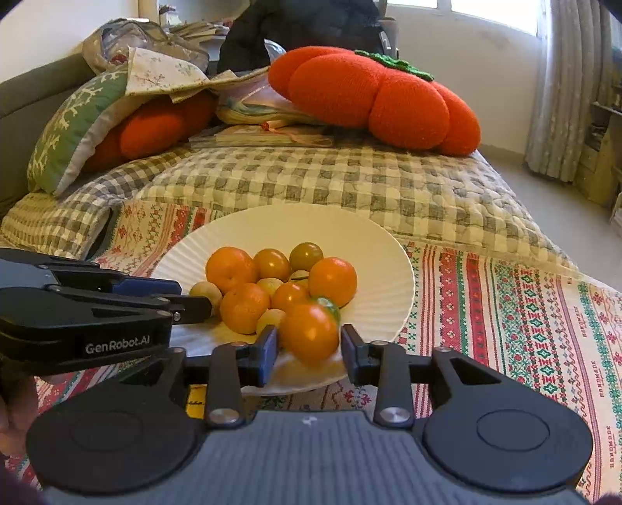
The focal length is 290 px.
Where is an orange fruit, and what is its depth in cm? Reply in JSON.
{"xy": [229, 267], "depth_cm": 21.9}
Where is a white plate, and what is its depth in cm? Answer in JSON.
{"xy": [379, 311], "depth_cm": 19.4}
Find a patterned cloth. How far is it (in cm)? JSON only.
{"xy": [549, 330], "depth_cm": 19.8}
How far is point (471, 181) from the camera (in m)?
0.295
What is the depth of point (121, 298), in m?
0.112
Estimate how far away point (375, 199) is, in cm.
28.9
